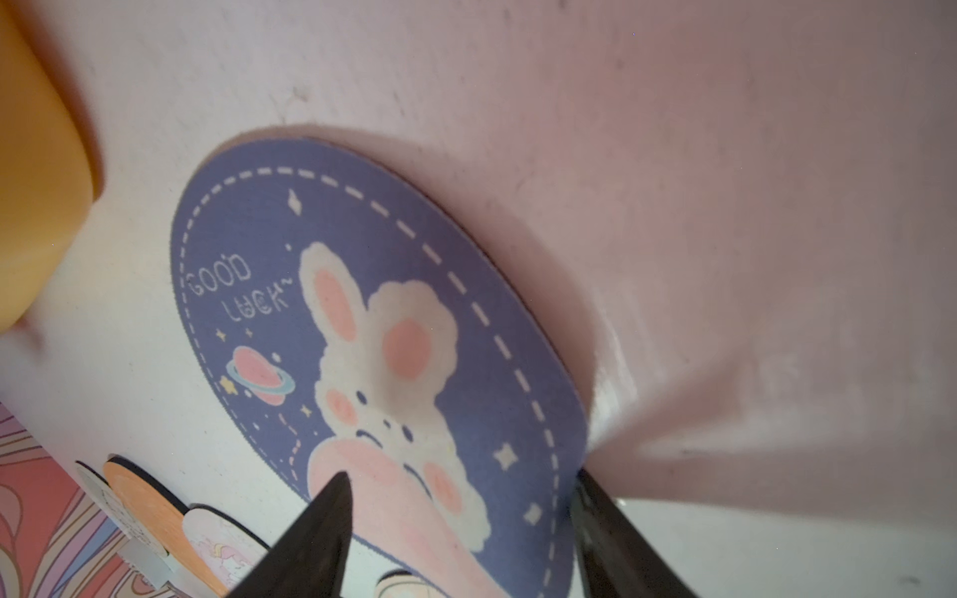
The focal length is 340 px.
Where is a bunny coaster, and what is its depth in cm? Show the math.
Position in the image: (380, 364)
Endpoints: (200, 168), (571, 572)
Apparent size = √((571 - 200)² + (572 - 168)²) = 549 px
Actual size ≈ 16.5 cm
Distance = focal length · actual size / apparent size = 340 · 16.5 / 549 = 10.2 cm
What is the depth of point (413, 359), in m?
0.10
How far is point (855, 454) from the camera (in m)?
0.07
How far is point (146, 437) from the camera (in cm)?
27.8
